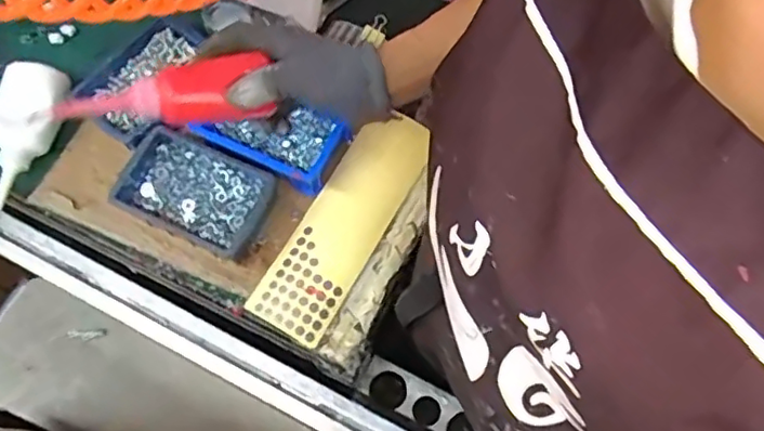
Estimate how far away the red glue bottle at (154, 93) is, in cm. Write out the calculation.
Edge pixels: (53, 116), (270, 61)
Physical span: about 16.3 cm
Span in the image = sqrt((270 - 53)^2 + (116 - 61)^2) = 224 px
Focal length: about 660 px
Distance from the camera = focal length * physical span / span in the image = 660 * 16.3 / 224 = 48.0 cm
